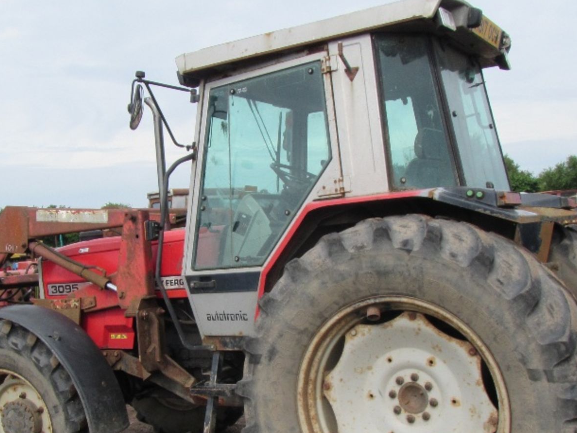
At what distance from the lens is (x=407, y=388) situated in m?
2.81

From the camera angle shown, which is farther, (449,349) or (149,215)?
(149,215)

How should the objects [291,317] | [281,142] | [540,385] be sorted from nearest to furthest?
[540,385]
[291,317]
[281,142]

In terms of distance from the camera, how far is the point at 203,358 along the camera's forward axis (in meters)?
4.08

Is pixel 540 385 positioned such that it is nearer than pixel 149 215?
Yes

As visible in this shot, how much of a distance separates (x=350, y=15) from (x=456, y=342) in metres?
1.64

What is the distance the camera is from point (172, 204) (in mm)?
4353

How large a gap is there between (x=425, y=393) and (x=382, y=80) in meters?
1.50

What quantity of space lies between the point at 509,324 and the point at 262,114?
5.92 feet

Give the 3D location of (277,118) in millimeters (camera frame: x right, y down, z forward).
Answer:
(-62, -523, 3594)

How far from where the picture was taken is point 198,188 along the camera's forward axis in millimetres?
3757

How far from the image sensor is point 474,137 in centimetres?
375

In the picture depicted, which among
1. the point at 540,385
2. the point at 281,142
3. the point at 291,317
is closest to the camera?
the point at 540,385

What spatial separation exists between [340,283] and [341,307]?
0.11 meters

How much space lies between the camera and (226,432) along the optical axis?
489 cm

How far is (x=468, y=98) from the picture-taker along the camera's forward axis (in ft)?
12.4

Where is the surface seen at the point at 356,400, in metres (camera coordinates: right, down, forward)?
(0.30, 0.83, 2.89)

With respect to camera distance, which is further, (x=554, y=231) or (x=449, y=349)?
(x=554, y=231)

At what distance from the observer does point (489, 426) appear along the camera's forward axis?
260 cm

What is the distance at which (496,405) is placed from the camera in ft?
8.74

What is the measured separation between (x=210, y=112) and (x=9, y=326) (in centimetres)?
175

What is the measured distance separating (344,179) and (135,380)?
2.13m

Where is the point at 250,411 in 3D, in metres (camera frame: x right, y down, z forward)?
(-0.17, 0.87, 2.87)
